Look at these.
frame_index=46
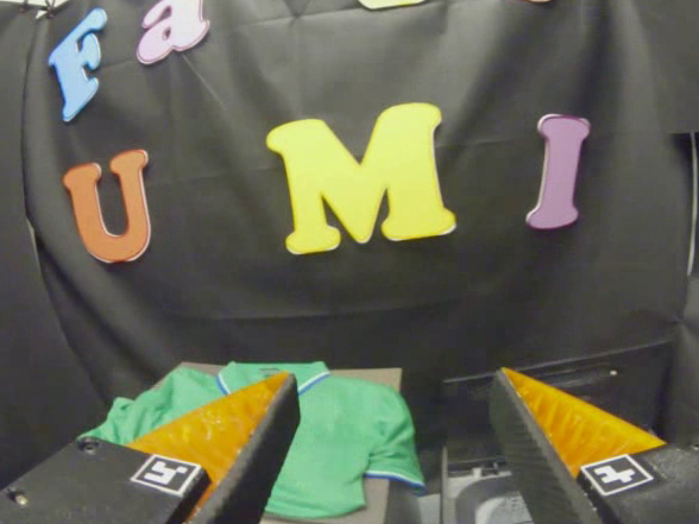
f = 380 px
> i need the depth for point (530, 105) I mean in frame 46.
Point (530, 105) sits about 73.0 centimetres away.
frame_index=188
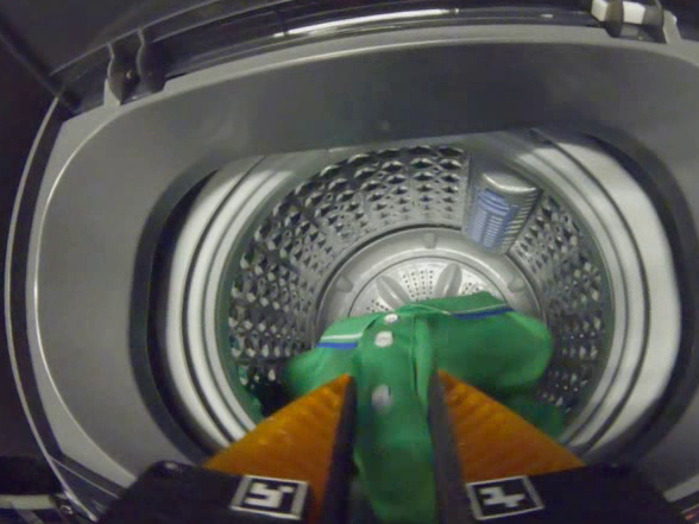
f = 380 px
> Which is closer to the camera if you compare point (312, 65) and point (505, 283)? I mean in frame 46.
Point (312, 65) is nearer the lens.
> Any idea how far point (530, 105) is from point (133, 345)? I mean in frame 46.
I'd say 134.5 centimetres.
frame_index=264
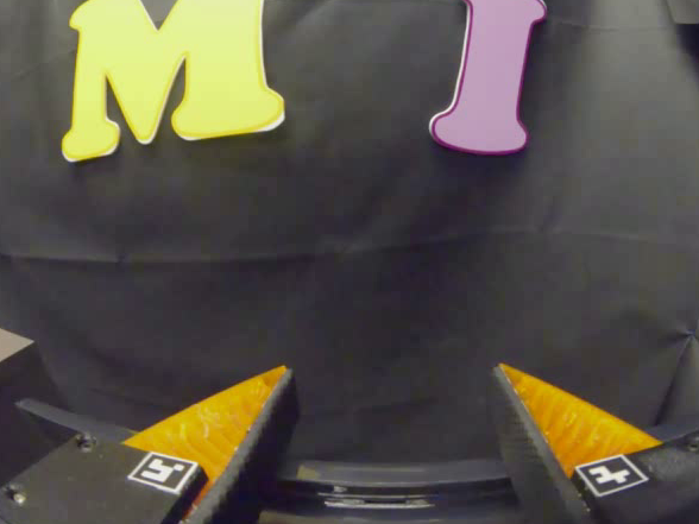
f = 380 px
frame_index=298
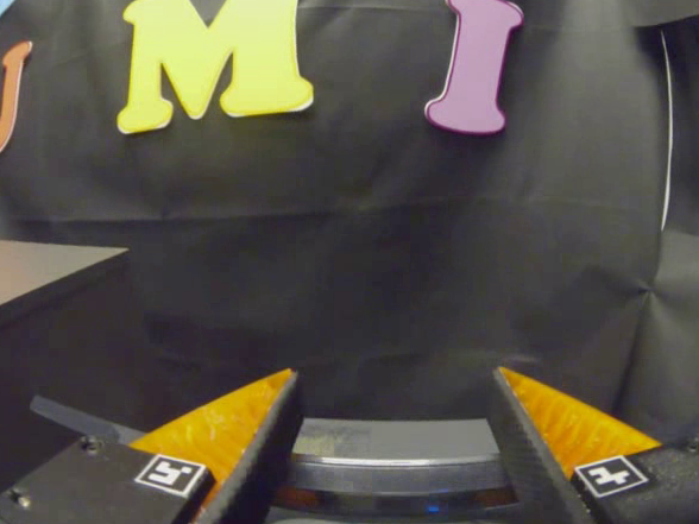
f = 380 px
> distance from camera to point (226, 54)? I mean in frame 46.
I'd estimate 76.3 centimetres.
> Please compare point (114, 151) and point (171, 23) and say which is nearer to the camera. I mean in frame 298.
Point (171, 23) is nearer the lens.
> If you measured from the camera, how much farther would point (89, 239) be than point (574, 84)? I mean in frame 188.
Roughly 5.5 centimetres farther from the camera.
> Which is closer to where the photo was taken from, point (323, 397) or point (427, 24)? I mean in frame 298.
Closer: point (427, 24)
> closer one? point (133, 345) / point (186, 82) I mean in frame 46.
The nearer one is point (186, 82).
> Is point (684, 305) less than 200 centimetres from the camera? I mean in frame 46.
Yes.
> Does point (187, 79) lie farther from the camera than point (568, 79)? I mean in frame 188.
Yes.
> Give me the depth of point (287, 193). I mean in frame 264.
Maybe 45.0 centimetres.
